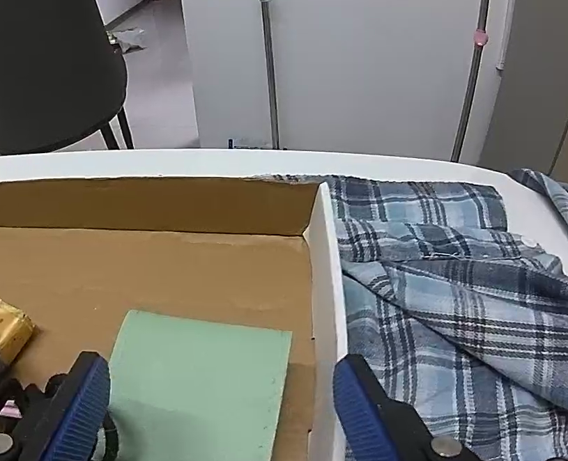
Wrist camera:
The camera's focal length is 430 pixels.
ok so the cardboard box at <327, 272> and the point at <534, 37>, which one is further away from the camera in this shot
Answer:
point at <534, 37>
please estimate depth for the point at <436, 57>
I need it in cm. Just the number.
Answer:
113.7
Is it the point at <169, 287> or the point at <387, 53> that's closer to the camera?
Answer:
point at <169, 287>
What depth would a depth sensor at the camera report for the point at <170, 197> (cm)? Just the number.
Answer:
23.1
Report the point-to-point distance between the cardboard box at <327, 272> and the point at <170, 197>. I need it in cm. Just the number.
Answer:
10.0
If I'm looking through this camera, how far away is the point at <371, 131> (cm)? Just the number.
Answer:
134.5
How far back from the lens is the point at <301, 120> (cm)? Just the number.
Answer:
135.7
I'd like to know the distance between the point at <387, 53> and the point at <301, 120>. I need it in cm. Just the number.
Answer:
36.1
